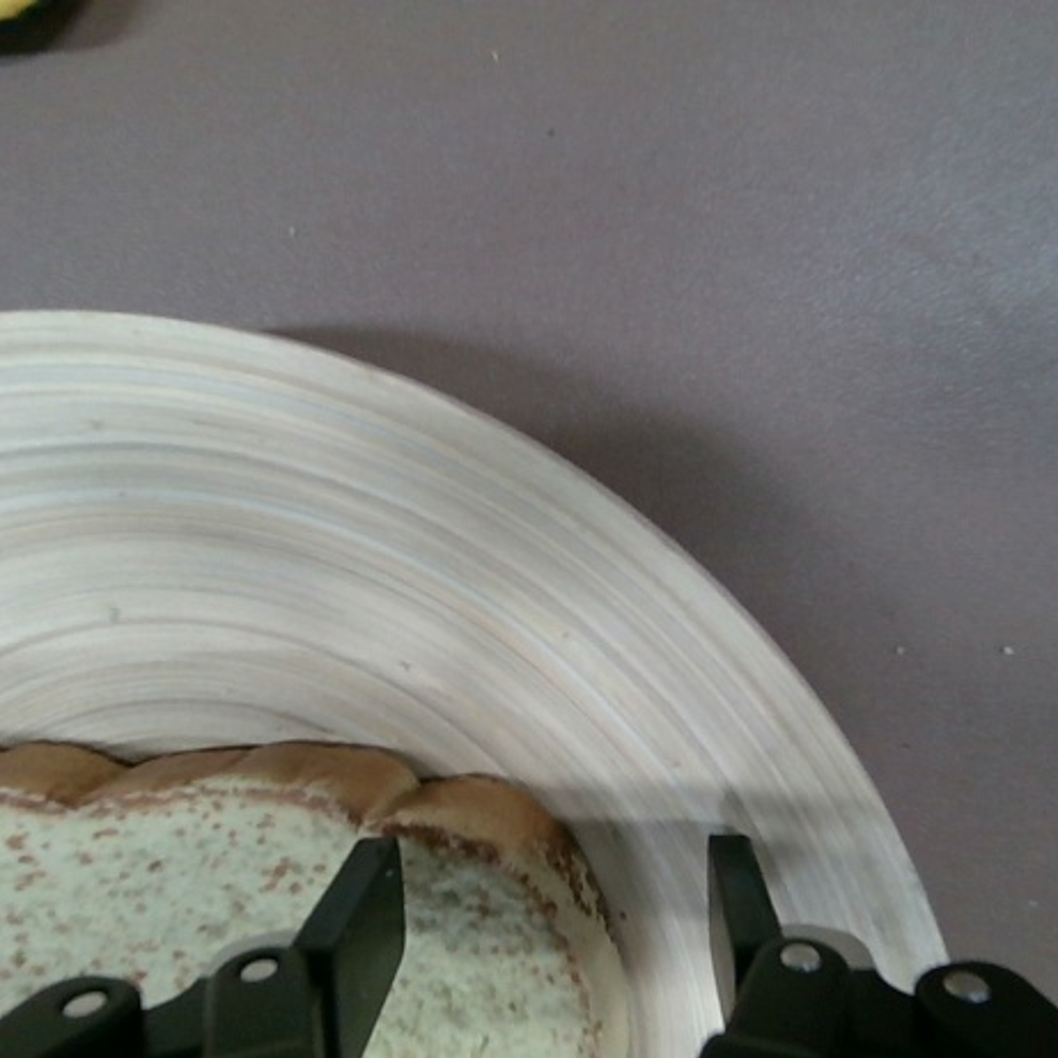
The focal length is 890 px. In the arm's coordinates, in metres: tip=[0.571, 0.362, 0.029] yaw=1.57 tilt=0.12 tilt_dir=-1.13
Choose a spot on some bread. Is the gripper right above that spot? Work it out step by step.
Bread: at (219, 919)
Where the gripper would land: (553, 877)
Gap right in the image ≈ -0.061 m
Gap up in the image ≈ -0.006 m
Image right, in the arm's axes = (cos(yaw), sin(yaw)) = (cos(1.57), sin(1.57)) = (0.001, 1.000)
Image up, in the arm's axes = (-sin(yaw), cos(yaw)) = (-1.000, 0.001)
Move = gap right × image right + gap up × image up = -0.061 × (0.001, 1.000) + (-0.006) × (-1.000, 0.001) = (0.006, -0.061) m
Goal = tip + move = (0.571, 0.362) + (0.006, -0.061) = (0.577, 0.301) m
Length of the move = √(0.006² + (-0.061)²) = 0.061 m
Lined up (within 0.02 m)? 0.061 ≥ 0.02, so no
